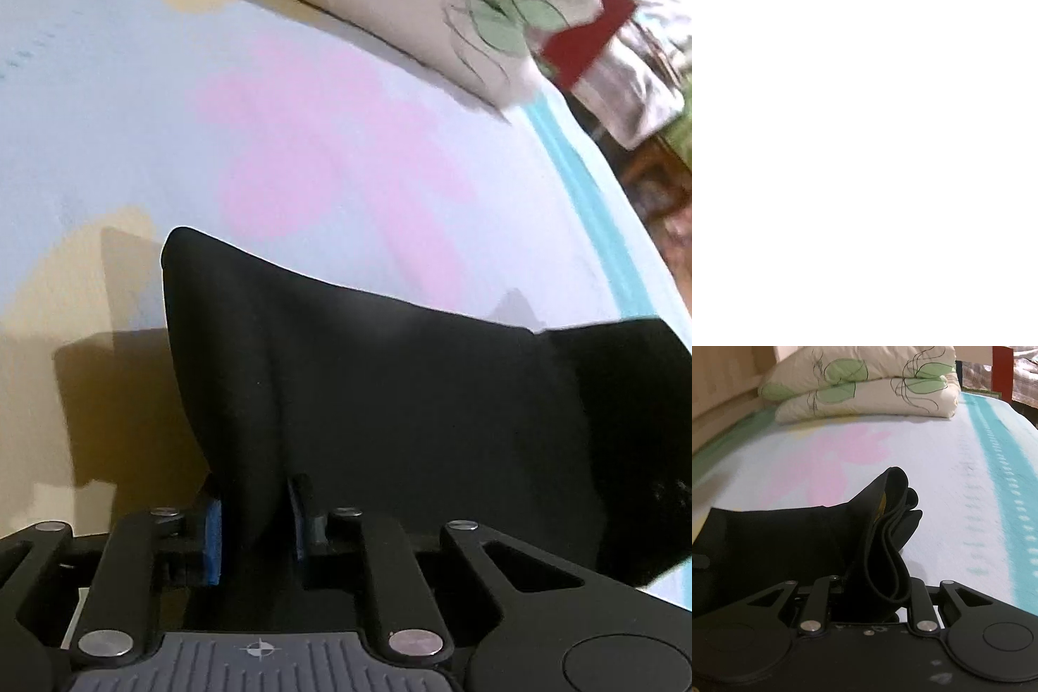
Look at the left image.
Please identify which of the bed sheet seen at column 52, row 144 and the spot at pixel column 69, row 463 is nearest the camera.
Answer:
spot at pixel column 69, row 463
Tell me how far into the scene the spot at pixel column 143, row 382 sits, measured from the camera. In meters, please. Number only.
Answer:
0.173
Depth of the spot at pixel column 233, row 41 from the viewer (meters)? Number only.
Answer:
0.366
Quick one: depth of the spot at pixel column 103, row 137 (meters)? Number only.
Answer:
0.231
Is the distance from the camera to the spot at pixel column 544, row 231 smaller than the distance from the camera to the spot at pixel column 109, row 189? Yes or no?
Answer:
no
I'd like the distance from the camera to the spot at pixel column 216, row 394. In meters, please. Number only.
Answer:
0.142
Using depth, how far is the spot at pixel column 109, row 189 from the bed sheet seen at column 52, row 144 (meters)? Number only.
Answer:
0.043
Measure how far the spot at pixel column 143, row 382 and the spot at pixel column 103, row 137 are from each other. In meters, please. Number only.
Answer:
0.143
